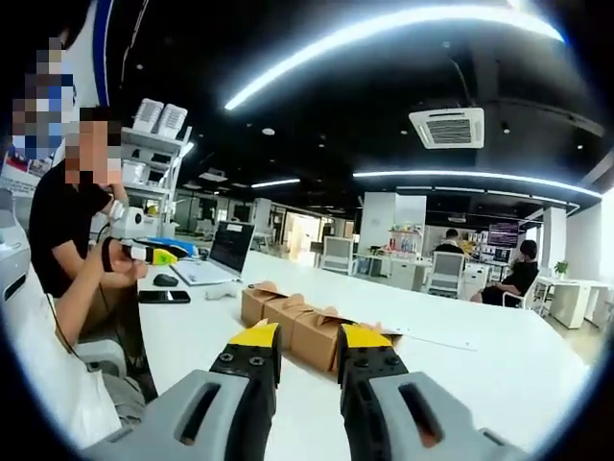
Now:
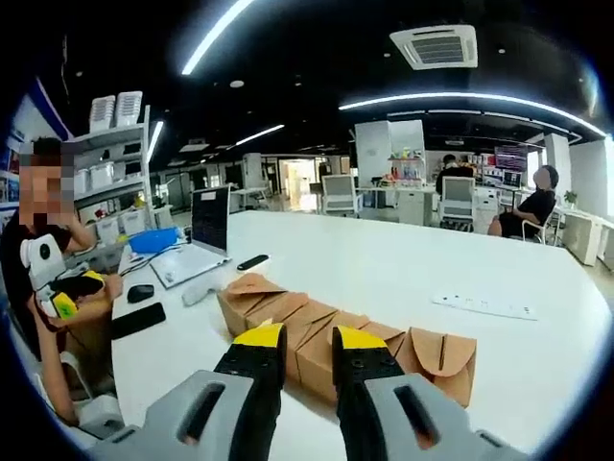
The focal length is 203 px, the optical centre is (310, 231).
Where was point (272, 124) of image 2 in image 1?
[289, 176]
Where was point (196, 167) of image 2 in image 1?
[208, 196]
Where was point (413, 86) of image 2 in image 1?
[423, 163]
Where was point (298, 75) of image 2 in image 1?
[323, 137]
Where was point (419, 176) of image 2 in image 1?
[415, 249]
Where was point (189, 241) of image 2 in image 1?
[204, 259]
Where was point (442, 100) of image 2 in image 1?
[449, 178]
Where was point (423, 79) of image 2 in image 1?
[433, 157]
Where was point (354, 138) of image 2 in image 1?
[362, 206]
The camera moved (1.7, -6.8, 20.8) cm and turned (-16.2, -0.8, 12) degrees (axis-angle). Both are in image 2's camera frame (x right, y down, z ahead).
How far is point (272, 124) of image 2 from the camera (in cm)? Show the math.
Same point in image 1: (289, 176)
Lens distortion: too large to triangulate
Depth ≈ 442.3 cm
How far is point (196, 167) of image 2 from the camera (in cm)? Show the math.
Same point in image 1: (208, 196)
Lens distortion: too large to triangulate
Depth ≈ 491.7 cm
